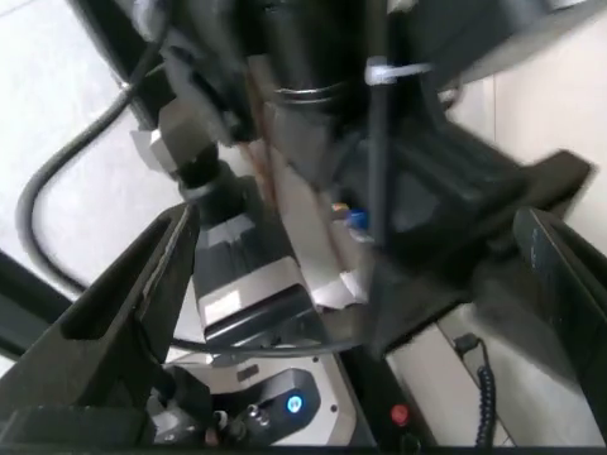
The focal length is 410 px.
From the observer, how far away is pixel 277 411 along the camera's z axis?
0.48 metres

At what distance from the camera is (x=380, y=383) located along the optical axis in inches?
28.96

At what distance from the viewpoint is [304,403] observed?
1.555ft

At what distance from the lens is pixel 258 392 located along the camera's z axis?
498 millimetres

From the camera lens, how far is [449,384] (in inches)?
29.26

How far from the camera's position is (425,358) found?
78.2cm
